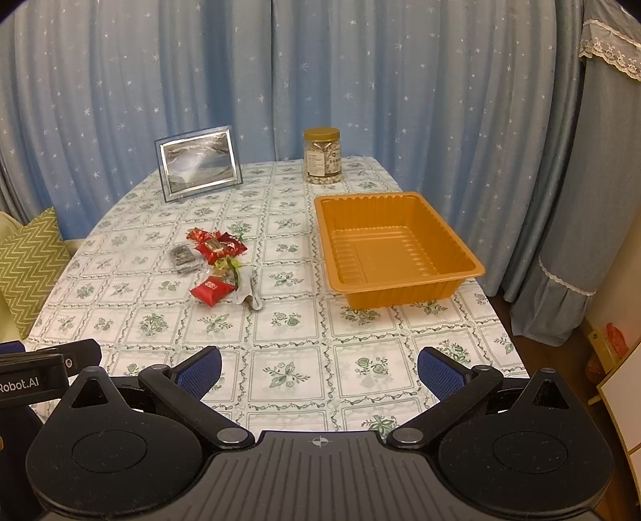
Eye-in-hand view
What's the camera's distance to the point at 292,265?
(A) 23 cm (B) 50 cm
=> (B) 50 cm
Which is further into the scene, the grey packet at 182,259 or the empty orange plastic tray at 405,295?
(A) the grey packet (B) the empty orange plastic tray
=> (A) the grey packet
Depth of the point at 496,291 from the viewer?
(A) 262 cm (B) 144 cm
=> (B) 144 cm
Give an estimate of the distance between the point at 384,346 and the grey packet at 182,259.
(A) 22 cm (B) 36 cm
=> (B) 36 cm
